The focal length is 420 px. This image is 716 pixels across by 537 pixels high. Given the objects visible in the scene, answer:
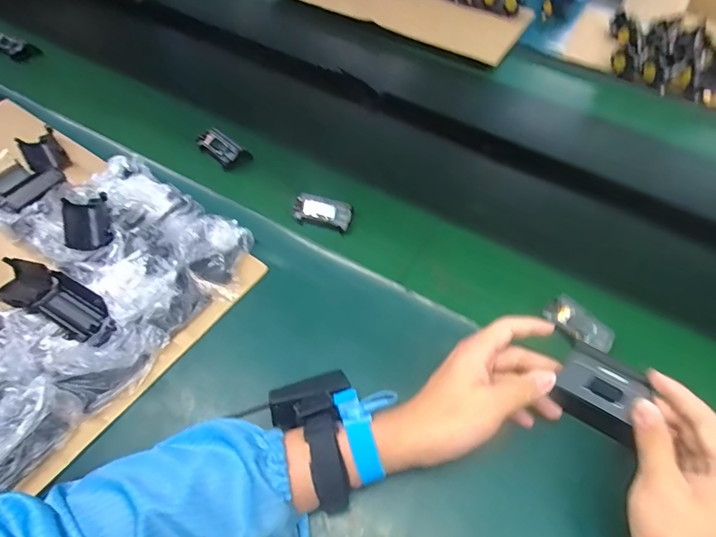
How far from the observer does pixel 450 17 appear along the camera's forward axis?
86.8 centimetres

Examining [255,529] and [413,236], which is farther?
[413,236]

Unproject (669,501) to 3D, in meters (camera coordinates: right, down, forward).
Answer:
(0.222, 0.165, 0.285)

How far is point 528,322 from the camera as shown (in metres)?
0.377

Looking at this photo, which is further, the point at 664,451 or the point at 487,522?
the point at 487,522

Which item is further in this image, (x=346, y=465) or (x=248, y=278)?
(x=248, y=278)

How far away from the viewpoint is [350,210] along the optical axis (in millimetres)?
531

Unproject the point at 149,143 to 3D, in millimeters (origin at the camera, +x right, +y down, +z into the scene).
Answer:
(-645, -391, 1338)

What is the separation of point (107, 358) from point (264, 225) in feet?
0.697

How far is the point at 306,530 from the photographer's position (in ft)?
1.107

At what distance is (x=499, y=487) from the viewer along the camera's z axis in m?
0.351

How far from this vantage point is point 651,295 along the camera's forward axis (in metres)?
0.901

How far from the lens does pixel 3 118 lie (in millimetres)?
666

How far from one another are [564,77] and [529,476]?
0.767 m

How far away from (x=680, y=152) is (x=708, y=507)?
2.420 ft

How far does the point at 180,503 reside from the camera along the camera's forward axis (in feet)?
0.946

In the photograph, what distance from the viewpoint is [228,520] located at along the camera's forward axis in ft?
0.957

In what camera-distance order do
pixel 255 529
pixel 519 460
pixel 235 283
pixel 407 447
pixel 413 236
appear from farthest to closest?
pixel 413 236 > pixel 235 283 > pixel 519 460 > pixel 407 447 > pixel 255 529

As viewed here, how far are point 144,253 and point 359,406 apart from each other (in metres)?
0.295

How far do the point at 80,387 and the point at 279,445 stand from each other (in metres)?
0.206

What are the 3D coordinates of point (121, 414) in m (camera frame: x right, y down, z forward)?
(-0.219, 0.136, 0.402)

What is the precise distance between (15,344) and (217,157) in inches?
12.42

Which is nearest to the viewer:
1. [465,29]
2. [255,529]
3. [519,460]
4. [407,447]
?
[255,529]
